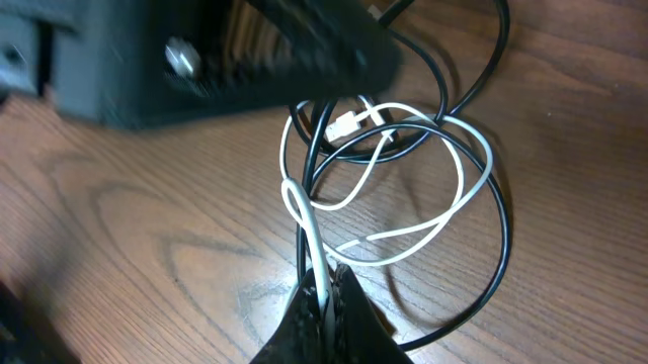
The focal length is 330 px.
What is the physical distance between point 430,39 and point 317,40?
0.548ft

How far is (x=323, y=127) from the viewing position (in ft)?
0.715

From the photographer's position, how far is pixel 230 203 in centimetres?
27.1

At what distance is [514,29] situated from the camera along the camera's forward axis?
0.663 ft

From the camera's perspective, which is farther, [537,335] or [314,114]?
[314,114]

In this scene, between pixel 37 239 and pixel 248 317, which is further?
pixel 37 239

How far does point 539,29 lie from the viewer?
0.197 metres

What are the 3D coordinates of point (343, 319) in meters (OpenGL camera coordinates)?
(0.005, -0.029, -0.070)

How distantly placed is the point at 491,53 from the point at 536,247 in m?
0.122

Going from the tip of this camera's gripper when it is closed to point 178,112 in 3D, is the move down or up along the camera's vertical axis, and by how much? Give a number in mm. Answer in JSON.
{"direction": "up", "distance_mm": 50}

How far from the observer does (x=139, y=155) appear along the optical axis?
31.6cm

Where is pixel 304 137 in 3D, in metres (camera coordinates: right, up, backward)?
(-0.012, 0.032, -0.240)

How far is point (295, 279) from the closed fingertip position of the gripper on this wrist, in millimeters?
154

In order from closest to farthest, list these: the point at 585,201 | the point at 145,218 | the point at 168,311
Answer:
the point at 585,201 < the point at 168,311 < the point at 145,218

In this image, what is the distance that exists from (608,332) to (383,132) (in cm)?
16.4

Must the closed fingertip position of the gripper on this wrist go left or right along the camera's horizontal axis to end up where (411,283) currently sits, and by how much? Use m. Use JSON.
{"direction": "right", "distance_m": 0.059}

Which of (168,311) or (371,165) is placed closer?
(371,165)

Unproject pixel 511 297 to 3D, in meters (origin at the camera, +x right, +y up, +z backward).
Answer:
(0.111, -0.068, -0.190)

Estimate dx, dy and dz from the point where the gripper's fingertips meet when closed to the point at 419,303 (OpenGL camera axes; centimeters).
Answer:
(6.3, -4.4, -11.4)

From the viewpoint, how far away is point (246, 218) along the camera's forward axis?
263 millimetres

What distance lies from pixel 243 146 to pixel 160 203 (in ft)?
0.333

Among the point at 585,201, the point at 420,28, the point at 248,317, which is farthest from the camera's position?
the point at 248,317

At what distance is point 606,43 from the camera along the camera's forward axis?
184 millimetres

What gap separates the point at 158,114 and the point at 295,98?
0.106 ft

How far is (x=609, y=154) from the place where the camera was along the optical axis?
0.588ft

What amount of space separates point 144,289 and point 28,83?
0.278 metres

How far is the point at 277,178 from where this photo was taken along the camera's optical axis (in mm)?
256
